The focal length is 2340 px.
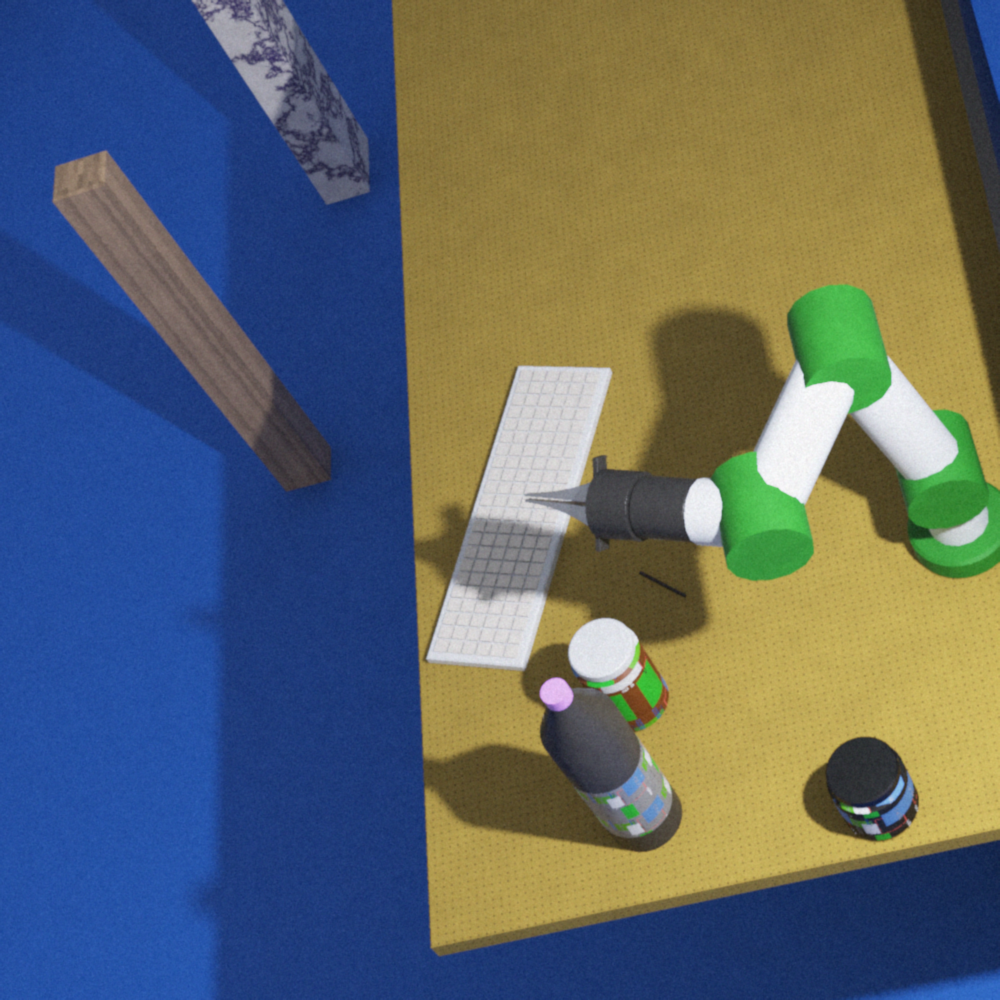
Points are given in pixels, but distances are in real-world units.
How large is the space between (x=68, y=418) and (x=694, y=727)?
2.042m

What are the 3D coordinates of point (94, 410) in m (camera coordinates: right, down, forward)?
(-0.761, -0.168, 4.385)

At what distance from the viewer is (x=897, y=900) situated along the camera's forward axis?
10.818 ft

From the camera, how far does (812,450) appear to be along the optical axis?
7.724ft

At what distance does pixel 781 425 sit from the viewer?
92.91 inches

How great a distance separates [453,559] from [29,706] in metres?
1.379

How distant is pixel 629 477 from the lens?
2.440 m

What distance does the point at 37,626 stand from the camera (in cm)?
414.9

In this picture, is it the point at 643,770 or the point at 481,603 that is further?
the point at 481,603

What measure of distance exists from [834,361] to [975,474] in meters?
0.295

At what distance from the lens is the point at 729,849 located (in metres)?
2.591

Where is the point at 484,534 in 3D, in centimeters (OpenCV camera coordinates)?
(-1.9, 4.3, 292.3)

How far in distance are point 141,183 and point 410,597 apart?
1.257 meters

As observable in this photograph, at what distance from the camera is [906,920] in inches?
129.01

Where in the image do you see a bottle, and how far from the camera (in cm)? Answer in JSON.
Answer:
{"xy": [609, 766], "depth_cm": 246.7}

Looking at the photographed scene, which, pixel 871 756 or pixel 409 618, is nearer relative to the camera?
pixel 871 756

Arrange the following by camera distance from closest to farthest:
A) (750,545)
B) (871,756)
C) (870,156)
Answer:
(750,545)
(871,756)
(870,156)

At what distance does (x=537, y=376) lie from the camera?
3.029 m

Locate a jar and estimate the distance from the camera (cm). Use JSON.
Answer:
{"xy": [871, 788], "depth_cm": 246.2}
